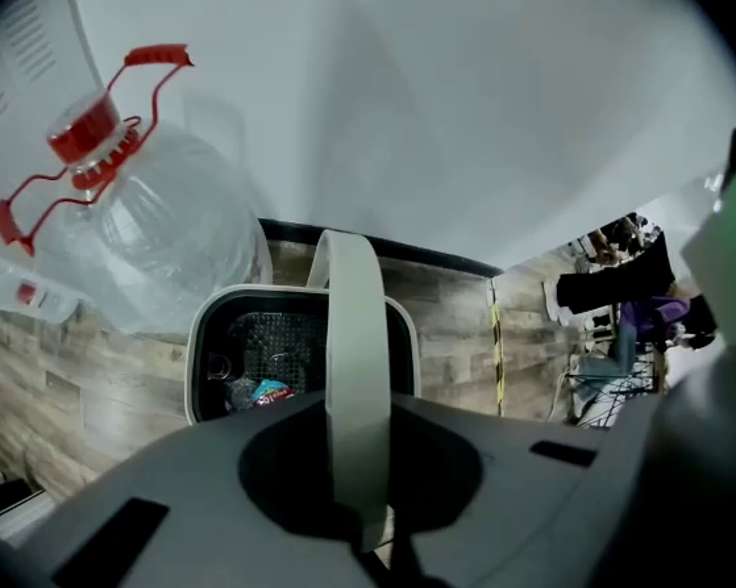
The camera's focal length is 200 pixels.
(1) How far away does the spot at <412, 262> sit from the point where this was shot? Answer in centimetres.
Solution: Approx. 76.1 cm.
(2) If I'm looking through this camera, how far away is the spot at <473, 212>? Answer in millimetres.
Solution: Approx. 459 mm.
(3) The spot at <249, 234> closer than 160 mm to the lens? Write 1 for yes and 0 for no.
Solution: 0
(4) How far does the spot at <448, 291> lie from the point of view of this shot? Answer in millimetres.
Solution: Approx. 804 mm.
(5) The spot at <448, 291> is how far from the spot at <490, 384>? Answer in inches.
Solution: Approx. 19.0 in.
